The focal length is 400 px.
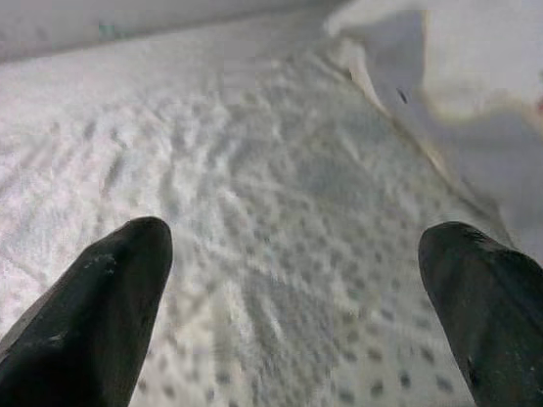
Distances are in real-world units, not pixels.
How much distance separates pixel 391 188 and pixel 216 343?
0.212 metres

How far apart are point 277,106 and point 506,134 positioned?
0.353m

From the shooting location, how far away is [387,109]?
18.80 inches

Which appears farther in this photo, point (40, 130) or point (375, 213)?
point (40, 130)

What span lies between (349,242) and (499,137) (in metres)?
0.131

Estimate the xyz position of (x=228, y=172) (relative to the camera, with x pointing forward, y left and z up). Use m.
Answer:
(0.434, 0.047, 0.033)

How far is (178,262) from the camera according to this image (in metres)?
0.319

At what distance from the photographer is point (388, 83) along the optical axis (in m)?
0.462

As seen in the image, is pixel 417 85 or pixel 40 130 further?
pixel 40 130

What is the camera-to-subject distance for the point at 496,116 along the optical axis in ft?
0.945

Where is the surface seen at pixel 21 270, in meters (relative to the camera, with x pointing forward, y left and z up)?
(0.344, 0.217, -0.058)

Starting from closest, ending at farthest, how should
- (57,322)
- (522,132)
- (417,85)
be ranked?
(57,322)
(522,132)
(417,85)

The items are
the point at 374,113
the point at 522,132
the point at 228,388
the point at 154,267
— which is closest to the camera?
the point at 154,267

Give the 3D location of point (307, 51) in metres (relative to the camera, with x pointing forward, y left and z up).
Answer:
(0.799, -0.072, 0.303)

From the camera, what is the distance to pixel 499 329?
0.068 meters

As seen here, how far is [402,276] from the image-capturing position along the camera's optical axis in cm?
27.4

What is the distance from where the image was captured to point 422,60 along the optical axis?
38.9 centimetres

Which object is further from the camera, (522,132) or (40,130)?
(40,130)

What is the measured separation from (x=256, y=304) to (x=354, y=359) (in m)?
0.076

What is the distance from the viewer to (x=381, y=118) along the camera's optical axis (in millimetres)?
490

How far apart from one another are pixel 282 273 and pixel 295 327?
0.050 metres

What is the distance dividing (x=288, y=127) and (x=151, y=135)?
19.5 centimetres

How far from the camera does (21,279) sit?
33.3cm
